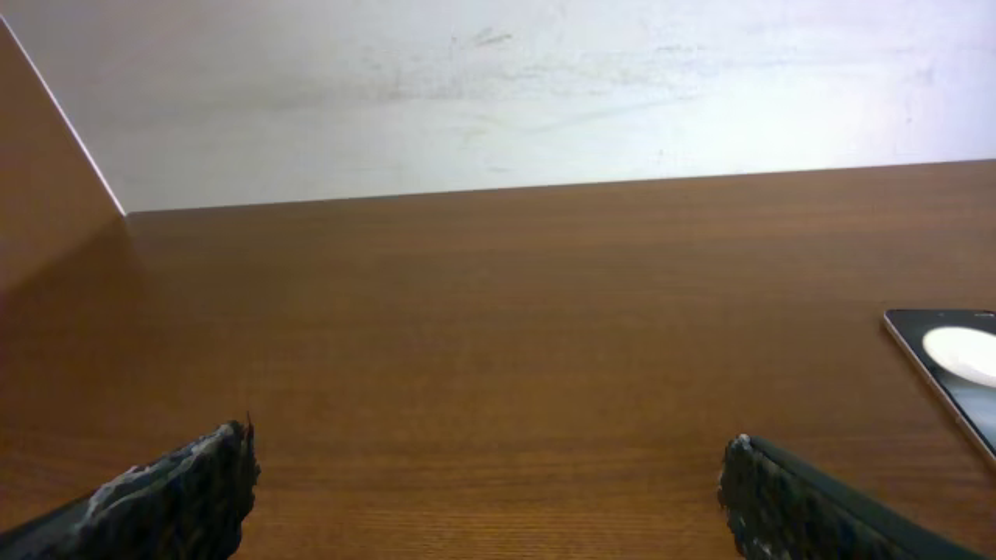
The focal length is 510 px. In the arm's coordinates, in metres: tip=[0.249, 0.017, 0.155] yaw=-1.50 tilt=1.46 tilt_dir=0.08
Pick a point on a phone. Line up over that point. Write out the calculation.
Phone: pixel (945, 336)
Going straight down, the gripper lands: below the image
Offset right in the image ≈ 0.285 m
Offset up in the image ≈ 0.201 m
Image right, in the arm's axes = (cos(yaw), sin(yaw)) = (cos(-1.50), sin(-1.50)) = (0.071, -0.997)
Image up, in the arm's axes = (-sin(yaw), cos(yaw)) = (0.997, 0.071)
Move = offset right × image right + offset up × image up = 0.285 × (0.071, -0.997) + 0.201 × (0.997, 0.071) = (0.221, -0.270) m
Goal = tip + move = (0.249, 0.017) + (0.221, -0.270) = (0.470, -0.253) m
Length of the move = √(0.221² + (-0.270)²) = 0.349 m
Lined up already (within 0.02 m)? 0.349 ≥ 0.02, so no
